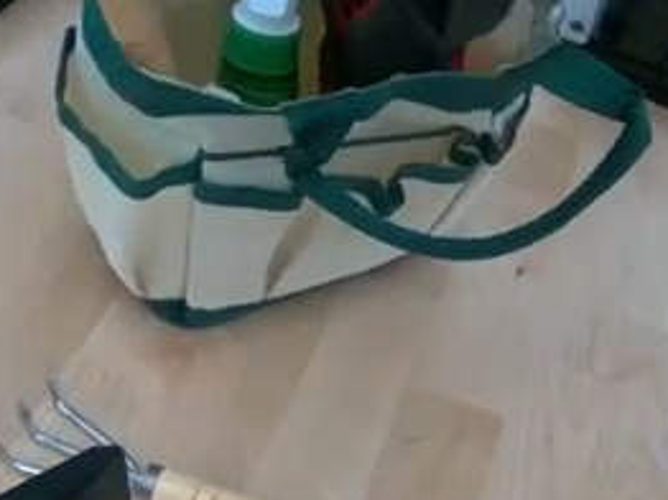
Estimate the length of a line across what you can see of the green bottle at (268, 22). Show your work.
Actual size ≈ 2.7 cm
Edges: (229, 20), (298, 25)
Apparent size = √((298 − 229)² + (25 − 20)²) = 69 px
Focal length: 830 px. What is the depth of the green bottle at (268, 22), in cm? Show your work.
Depth = focal length × actual size ÷ apparent size = 830 × 2.7 ÷ 69 = 32.5 cm
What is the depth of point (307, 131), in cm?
28.1
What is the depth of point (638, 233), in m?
0.473
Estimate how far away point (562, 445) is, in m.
0.381
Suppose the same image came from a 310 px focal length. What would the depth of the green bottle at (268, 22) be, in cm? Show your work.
Depth = focal length × actual size ÷ apparent size = 310 × 2.7 ÷ 69 = 12.1 cm
